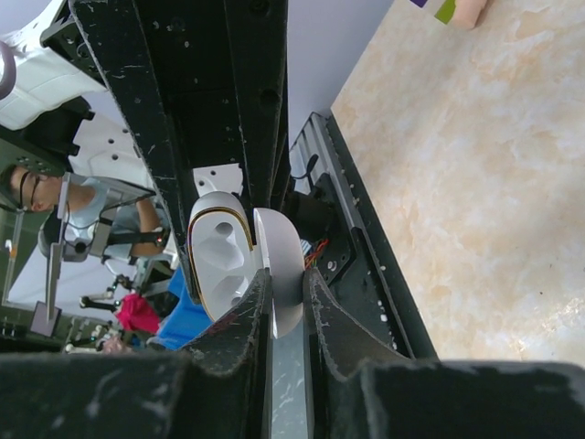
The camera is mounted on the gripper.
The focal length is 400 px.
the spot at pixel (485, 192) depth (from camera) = 34 centimetres
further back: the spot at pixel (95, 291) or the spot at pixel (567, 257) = the spot at pixel (95, 291)
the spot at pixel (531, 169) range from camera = 30 centimetres
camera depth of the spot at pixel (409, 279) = 39 centimetres
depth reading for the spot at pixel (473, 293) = 32 centimetres
